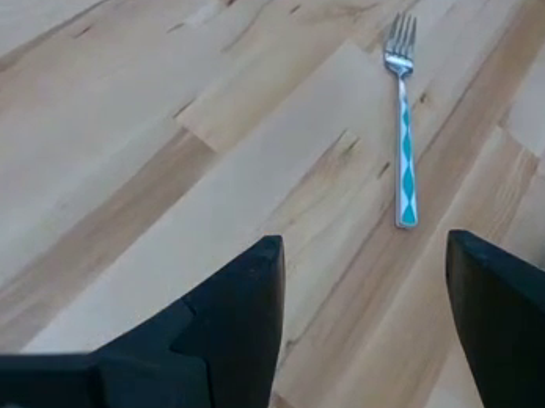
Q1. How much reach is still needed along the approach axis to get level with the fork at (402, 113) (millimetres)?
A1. 260 mm

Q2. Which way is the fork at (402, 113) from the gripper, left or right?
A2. right

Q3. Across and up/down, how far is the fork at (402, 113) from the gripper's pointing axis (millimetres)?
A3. 51 mm to the right / 33 mm down

